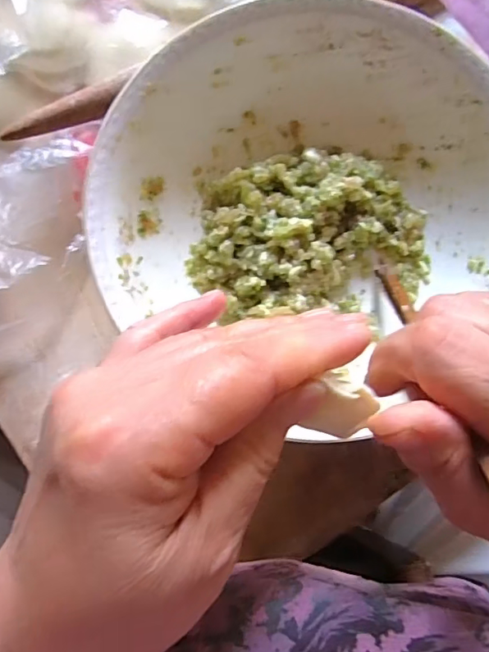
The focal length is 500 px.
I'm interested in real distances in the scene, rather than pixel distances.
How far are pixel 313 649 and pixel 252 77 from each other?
280 millimetres

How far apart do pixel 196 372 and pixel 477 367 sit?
0.078 meters

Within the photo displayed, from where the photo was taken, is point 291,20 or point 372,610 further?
point 291,20

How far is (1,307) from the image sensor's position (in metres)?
0.313

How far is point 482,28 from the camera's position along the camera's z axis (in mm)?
376

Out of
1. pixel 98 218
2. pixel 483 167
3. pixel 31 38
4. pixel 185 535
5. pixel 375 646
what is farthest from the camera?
pixel 31 38

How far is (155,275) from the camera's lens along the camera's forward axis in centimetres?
27.2

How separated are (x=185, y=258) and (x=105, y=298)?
0.070 m

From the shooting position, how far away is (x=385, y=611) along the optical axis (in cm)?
16.9

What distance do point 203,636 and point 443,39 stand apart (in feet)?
0.971

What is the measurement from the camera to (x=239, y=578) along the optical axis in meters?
0.187

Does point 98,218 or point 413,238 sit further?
point 413,238

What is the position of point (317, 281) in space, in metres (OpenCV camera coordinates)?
(0.041, -0.025, 0.281)

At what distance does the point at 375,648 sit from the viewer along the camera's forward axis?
166mm

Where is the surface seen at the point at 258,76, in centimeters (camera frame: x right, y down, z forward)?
(0.8, -14.0, 29.0)

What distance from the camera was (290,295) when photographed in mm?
278

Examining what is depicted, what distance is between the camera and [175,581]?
12.2cm

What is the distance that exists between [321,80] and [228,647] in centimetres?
28.7

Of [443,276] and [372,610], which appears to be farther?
[443,276]

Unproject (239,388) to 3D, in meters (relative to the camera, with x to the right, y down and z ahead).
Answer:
(-0.001, 0.016, 0.124)

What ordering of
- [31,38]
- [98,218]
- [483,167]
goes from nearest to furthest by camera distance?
[98,218] → [483,167] → [31,38]

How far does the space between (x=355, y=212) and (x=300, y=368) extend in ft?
0.592

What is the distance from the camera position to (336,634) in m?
0.167
